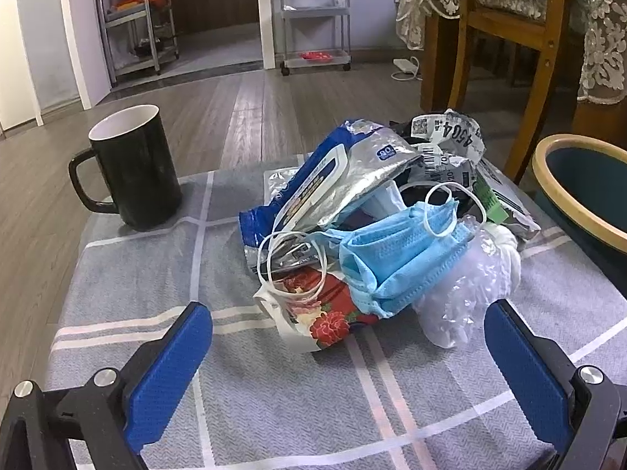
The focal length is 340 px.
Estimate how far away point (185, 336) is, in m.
0.089
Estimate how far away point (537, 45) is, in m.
0.533
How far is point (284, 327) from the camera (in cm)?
19.5
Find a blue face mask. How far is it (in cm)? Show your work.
Pixel: (390, 261)
Edges: (386, 217), (411, 302)
Size in the image = sqrt((411 - 386)^2 + (302 - 217)^2) = 89 px
Physical size: about 5.3 cm
Depth = focal length * physical size / size in the image = 340 * 5.3 / 89 = 20.2 cm
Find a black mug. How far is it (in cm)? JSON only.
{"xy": [131, 147], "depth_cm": 26.6}
